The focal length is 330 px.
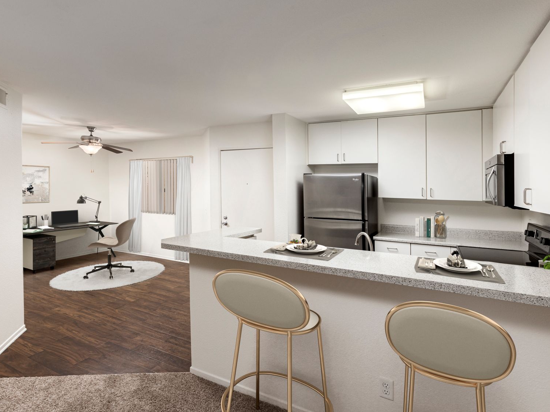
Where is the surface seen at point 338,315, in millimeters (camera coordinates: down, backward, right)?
(624, -1909, 351)

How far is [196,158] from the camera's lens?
6.01 m

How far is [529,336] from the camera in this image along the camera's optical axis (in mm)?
1517

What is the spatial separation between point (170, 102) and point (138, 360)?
2.54 meters

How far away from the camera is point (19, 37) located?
1910 millimetres

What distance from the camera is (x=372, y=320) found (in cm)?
182

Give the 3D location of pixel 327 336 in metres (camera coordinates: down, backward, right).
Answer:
(0.75, -1.94, 0.30)

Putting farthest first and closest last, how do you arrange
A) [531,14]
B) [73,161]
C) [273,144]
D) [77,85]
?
[73,161] → [273,144] → [77,85] → [531,14]

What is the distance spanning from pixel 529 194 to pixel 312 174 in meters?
2.39

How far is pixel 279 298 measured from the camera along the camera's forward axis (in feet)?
4.82

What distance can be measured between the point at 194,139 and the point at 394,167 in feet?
11.5

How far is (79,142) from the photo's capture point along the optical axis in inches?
234

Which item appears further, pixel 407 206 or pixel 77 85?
pixel 407 206

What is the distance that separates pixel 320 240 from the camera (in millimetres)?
4127

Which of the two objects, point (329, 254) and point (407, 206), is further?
point (407, 206)

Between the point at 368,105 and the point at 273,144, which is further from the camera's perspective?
the point at 273,144

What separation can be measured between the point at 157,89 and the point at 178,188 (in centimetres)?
331

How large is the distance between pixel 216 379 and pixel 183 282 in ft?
8.73

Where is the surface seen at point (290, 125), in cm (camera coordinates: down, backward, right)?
(-101, -419, 18)

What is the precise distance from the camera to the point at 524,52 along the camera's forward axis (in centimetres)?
234

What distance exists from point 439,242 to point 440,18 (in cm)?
259

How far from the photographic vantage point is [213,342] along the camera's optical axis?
7.70ft

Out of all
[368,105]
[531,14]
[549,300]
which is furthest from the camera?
[368,105]
